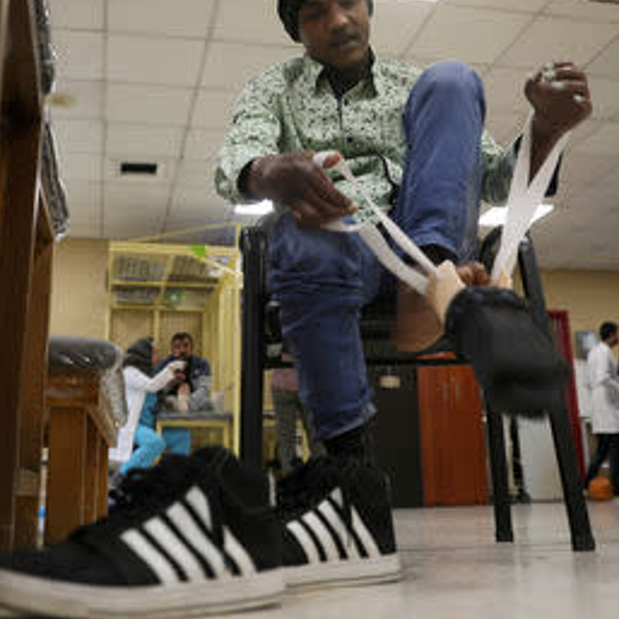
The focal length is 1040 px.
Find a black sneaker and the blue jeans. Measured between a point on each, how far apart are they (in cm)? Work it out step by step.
Black sneaker: at (155, 550), depth ~ 98.4 cm
Blue jeans: at (355, 270), depth ~ 145.4 cm
Offset across the image ~ 33.3 cm
Depth offset = 145.4 - 98.4 = 47.0 cm
Straight-line distance = sqrt(offset across the image**2 + depth offset**2) = sqrt(33.3**2 + 47.0**2) = 57.6 cm
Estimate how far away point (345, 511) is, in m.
1.261
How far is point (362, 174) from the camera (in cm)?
167.4
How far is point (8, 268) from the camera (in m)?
1.315
